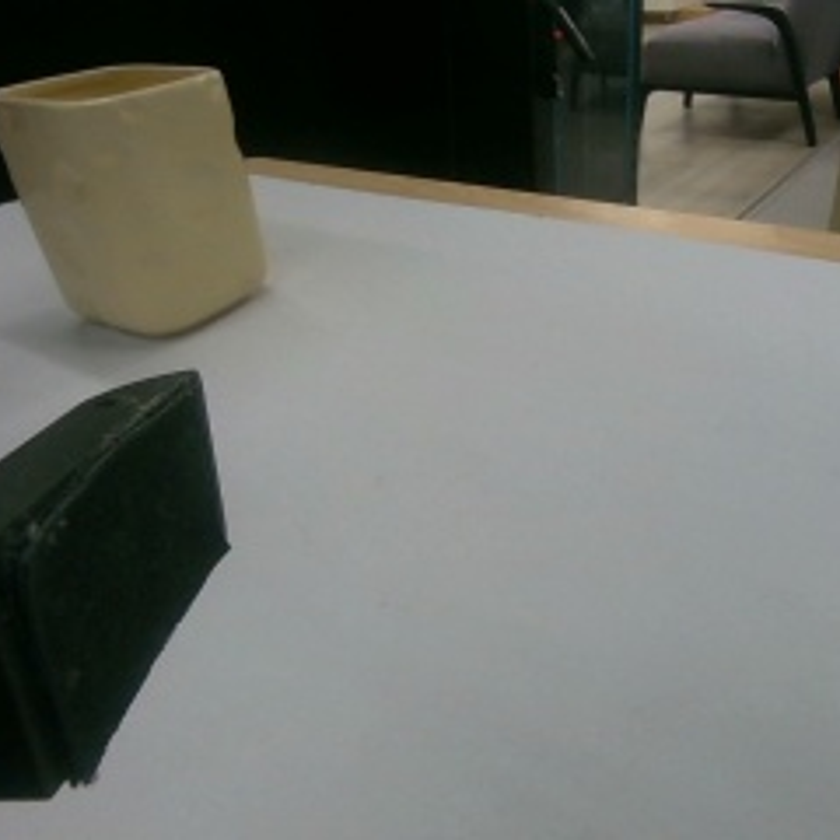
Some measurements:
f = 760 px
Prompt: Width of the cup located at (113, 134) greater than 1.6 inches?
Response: yes

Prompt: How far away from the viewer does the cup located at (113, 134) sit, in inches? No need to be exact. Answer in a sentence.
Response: The camera sees the cup located at (113, 134) at a depth of 12 inches.

